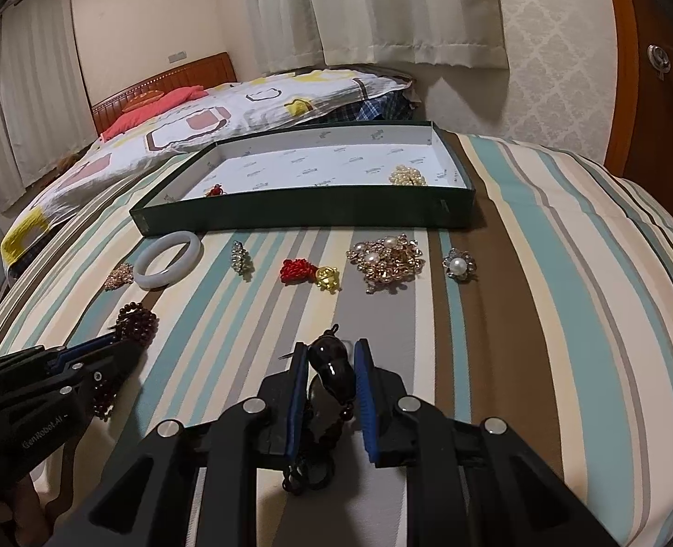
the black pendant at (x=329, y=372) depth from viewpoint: 10.6 centimetres.
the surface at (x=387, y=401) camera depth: 7.8 centimetres.
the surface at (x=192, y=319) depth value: 17.0 centimetres.
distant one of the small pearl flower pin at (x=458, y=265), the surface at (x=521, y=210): The surface at (x=521, y=210).
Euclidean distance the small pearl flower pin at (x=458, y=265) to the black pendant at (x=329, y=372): 10.6 centimetres.
